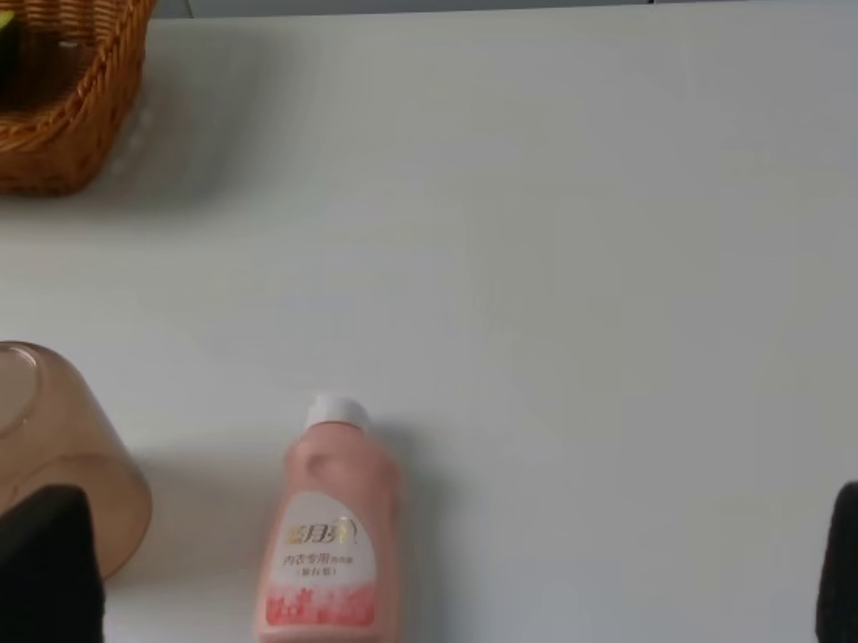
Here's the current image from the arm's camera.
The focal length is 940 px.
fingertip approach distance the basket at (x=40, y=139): 389 mm
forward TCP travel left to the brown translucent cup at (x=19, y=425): 190 mm
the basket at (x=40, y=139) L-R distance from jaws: 191 mm left
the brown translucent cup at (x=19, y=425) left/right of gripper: Left
